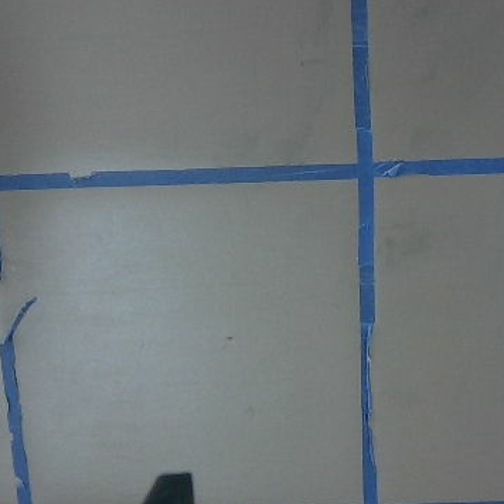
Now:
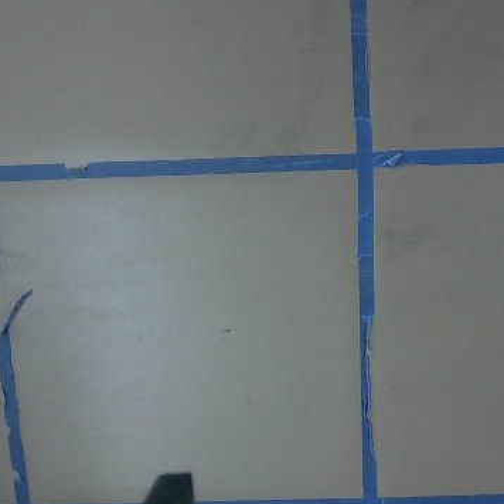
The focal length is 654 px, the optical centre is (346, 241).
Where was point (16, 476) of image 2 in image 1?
[18, 482]
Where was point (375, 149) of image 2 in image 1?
[376, 159]
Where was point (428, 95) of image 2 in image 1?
[428, 106]
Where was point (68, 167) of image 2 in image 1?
[73, 177]
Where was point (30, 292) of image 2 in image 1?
[34, 299]
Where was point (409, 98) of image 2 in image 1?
[410, 109]
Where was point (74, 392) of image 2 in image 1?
[77, 399]
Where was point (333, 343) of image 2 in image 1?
[334, 351]
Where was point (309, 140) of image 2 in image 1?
[310, 151]
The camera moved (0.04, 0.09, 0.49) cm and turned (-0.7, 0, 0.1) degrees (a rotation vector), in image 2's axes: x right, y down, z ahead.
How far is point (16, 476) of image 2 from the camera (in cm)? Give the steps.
Same point in image 1: (18, 482)
Lens distortion: small
With the camera's turn undone = (18, 482) rotated by (0.7, 0, -0.1) degrees = (20, 474)
Parallax in x = 20 - 16 = 4 px, too small to triangulate
Depth ≈ 46.1 cm
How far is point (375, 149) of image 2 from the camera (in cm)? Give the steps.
Same point in image 1: (376, 159)
Lens distortion: small
With the camera's turn undone = (376, 159) rotated by (0.7, 0, -0.1) degrees = (376, 151)
Parallax in y = 151 - 149 = 2 px, too small to triangulate
Depth ≈ 41.4 cm
